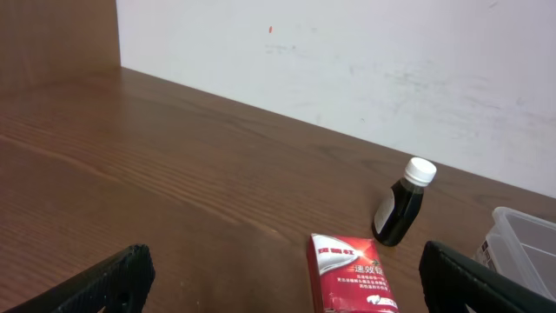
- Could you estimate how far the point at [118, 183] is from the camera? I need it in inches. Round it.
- roughly 14 in
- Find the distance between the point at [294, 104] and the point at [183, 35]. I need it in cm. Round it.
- roughly 28 cm
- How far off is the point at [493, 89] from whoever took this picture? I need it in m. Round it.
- roughly 0.49 m
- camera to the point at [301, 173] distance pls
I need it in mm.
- roughly 451 mm
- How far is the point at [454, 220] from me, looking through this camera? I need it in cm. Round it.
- roughly 43 cm
